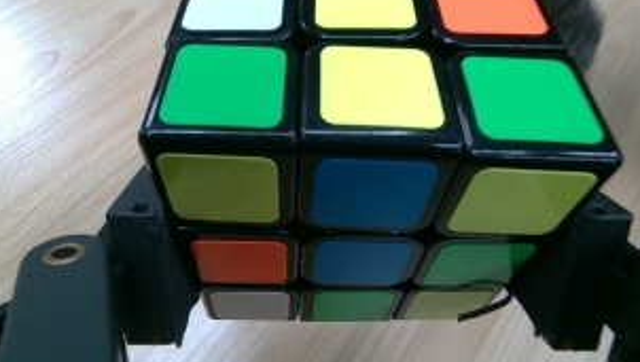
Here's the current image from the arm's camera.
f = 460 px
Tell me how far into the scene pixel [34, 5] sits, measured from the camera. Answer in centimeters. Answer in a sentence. The camera is separated from pixel [34, 5] by 24.0 cm.
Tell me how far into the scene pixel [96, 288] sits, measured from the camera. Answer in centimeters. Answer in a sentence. The camera is separated from pixel [96, 288] by 6.1 cm.
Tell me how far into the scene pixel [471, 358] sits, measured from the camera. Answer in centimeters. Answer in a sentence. The camera is separated from pixel [471, 358] by 16.1 cm.
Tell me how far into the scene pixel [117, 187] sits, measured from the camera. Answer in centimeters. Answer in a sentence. The camera is separated from pixel [117, 187] by 18.1 cm.
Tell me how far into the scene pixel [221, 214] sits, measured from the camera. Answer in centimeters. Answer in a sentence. The camera is separated from pixel [221, 214] by 6.7 cm.
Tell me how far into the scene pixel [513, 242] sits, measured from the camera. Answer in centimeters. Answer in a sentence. The camera is separated from pixel [513, 242] by 7.4 cm.
